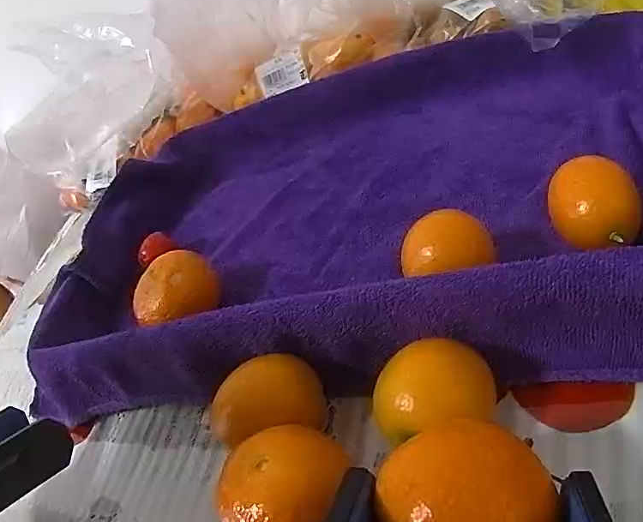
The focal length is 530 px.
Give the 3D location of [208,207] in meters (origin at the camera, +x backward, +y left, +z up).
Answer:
(-0.347, 0.076, 0.037)

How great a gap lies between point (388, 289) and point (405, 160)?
0.14 m

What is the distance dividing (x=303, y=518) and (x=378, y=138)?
230 millimetres

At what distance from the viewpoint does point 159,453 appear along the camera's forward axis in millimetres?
206

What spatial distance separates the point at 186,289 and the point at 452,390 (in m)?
0.14

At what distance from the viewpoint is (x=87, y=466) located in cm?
22.6

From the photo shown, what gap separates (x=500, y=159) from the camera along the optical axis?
233 millimetres

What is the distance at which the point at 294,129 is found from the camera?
1.142 ft

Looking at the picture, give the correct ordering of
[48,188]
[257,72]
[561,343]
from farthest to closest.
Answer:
[48,188], [257,72], [561,343]

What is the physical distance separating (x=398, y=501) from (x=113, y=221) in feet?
0.93

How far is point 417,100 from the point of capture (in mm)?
308

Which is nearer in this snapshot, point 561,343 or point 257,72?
point 561,343

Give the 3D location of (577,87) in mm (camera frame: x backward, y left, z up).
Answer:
(-249, -130, 98)

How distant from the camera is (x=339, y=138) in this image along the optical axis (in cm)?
32.7

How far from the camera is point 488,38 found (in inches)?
10.83

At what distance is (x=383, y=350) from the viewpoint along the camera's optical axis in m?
0.16

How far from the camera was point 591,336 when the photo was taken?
0.12m

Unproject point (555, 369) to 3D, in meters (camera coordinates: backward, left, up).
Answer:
(-0.135, -0.065, -0.030)

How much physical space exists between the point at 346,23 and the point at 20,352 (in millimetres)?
351

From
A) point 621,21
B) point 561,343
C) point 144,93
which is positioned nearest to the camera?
point 561,343

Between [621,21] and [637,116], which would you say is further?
[621,21]

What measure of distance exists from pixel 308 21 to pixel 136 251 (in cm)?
20.2

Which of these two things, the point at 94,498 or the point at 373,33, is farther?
the point at 373,33
